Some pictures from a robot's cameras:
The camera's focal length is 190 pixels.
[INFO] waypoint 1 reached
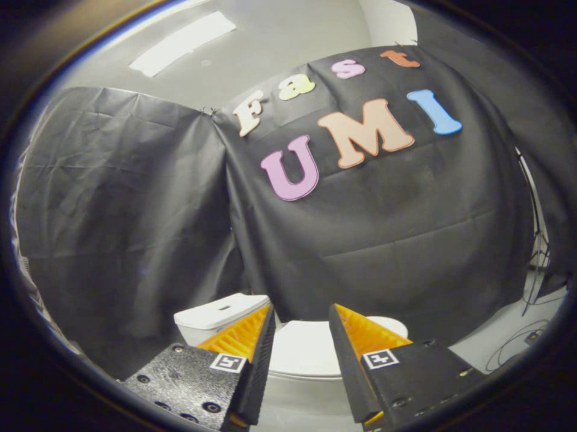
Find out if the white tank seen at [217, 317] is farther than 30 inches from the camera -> No.
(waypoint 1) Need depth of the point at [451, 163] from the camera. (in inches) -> About 20.9 inches.
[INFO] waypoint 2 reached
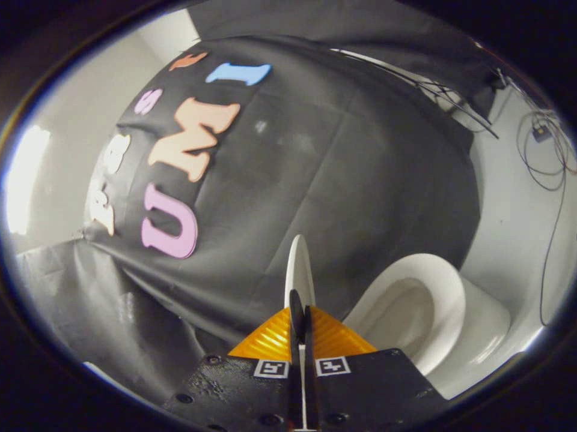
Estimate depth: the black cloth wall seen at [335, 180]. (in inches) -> About 21.5 inches.
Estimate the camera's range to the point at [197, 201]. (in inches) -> About 25.5 inches.
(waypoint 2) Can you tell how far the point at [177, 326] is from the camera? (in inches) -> About 21.3 inches.
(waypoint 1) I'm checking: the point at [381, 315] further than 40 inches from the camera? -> No.
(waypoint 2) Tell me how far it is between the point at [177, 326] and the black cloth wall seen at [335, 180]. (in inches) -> About 33.2 inches.
